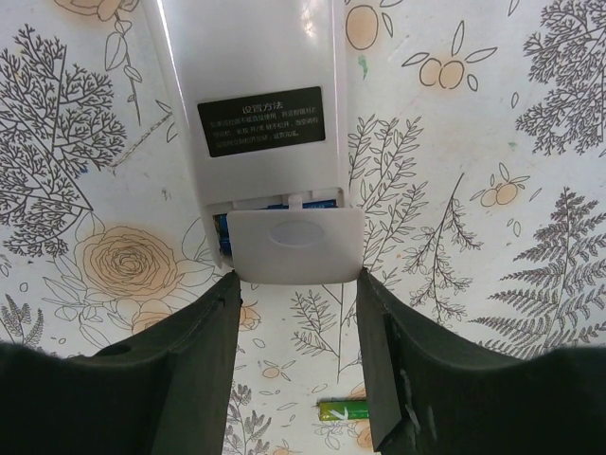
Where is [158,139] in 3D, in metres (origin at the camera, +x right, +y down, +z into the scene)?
(-0.051, -0.032, 0.130)

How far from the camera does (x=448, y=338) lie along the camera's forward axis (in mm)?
82

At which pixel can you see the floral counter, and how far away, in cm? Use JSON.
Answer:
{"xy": [492, 143], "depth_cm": 14.6}

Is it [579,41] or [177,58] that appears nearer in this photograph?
[177,58]

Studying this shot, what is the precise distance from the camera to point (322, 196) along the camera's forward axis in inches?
5.13

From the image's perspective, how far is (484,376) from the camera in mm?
45

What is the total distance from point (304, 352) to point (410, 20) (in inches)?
6.27

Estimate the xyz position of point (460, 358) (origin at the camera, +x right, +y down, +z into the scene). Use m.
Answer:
(0.028, 0.022, 0.065)

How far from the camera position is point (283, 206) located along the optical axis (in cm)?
13.2

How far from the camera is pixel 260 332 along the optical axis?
0.188m

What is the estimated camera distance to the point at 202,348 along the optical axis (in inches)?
3.37

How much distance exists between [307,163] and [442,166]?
61 mm

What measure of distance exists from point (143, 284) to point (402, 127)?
0.415 feet

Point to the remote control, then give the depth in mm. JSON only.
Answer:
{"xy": [256, 95], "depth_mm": 108}

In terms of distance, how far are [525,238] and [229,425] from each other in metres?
0.199

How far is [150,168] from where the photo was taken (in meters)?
0.135

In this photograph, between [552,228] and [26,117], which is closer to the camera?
[26,117]

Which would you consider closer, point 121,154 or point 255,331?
point 121,154

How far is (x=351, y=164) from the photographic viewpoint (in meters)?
0.144
